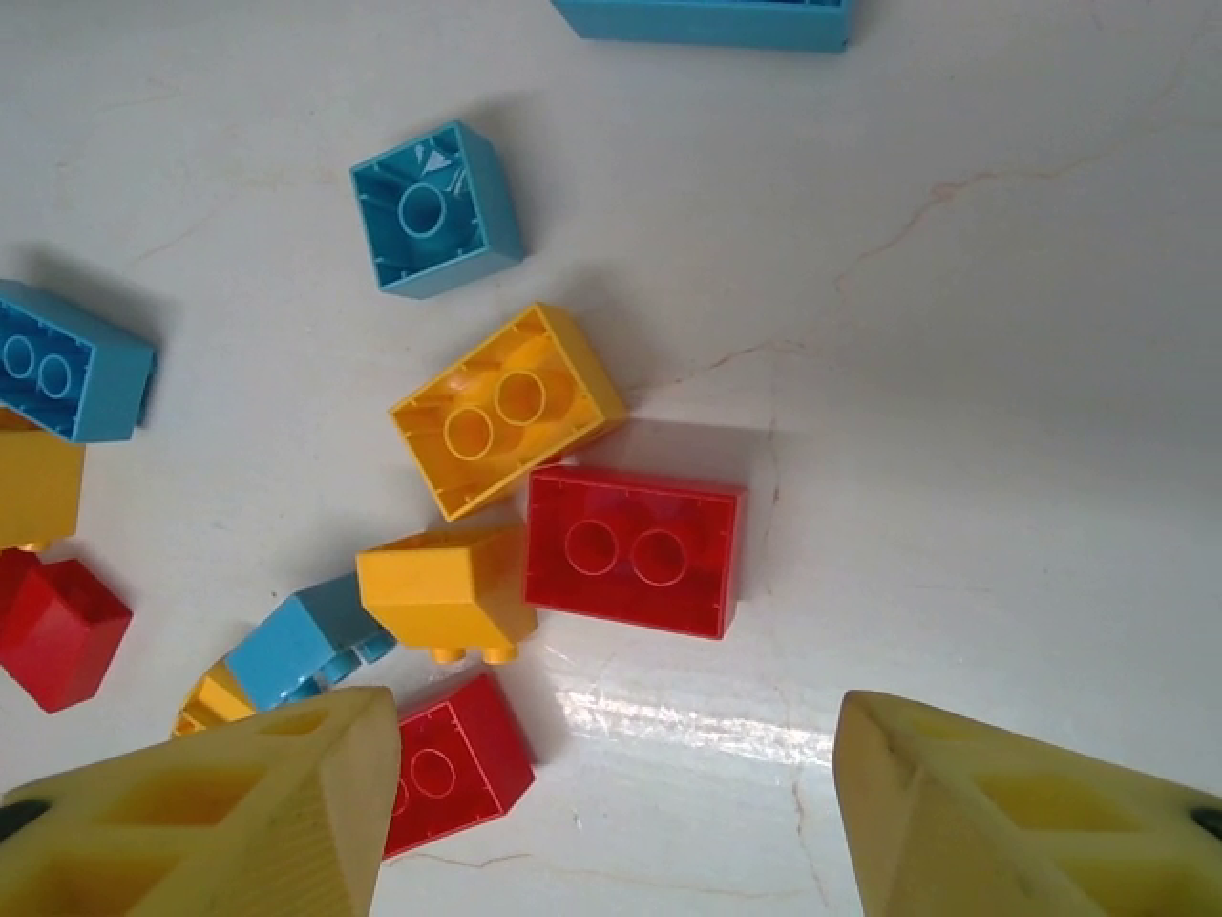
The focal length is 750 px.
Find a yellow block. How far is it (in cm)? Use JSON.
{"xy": [531, 392], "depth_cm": 18.0}
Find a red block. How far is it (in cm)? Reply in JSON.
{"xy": [631, 549], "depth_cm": 16.9}
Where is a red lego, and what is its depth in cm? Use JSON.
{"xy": [65, 625], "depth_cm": 23.8}
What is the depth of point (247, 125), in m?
0.219
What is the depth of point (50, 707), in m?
0.245
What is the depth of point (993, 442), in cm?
16.3
